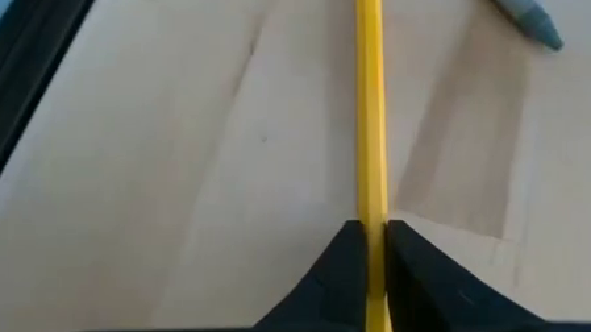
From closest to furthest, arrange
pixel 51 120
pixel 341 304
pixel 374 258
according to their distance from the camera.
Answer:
pixel 341 304
pixel 374 258
pixel 51 120

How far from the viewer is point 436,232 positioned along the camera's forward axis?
0.340 feet

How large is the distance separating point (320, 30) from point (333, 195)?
0.047 meters

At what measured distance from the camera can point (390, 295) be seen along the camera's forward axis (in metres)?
0.087

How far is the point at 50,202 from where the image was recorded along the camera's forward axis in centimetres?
10.8

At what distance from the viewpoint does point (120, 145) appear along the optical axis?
0.112 metres

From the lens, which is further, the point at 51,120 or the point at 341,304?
the point at 51,120

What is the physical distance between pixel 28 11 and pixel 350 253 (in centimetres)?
10.8

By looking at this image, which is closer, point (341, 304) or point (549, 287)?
point (341, 304)

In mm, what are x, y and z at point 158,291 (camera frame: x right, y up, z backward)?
(-31, -29, -102)

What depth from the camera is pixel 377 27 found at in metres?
0.117

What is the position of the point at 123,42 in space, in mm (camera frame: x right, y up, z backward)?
(-46, 33, -120)

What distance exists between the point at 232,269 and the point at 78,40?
7.5cm

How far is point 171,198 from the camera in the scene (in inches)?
4.25

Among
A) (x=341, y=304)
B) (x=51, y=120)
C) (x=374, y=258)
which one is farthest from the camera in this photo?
(x=51, y=120)

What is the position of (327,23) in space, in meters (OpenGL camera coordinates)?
(0.009, 0.041, -0.121)

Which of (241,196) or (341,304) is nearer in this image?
(341,304)

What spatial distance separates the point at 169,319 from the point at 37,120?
6.1 cm

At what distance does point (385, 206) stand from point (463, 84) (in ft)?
0.139

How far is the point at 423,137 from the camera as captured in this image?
11.1 centimetres

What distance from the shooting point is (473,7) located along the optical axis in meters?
0.122

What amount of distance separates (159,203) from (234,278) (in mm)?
26

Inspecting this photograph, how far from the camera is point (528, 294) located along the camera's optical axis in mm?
99
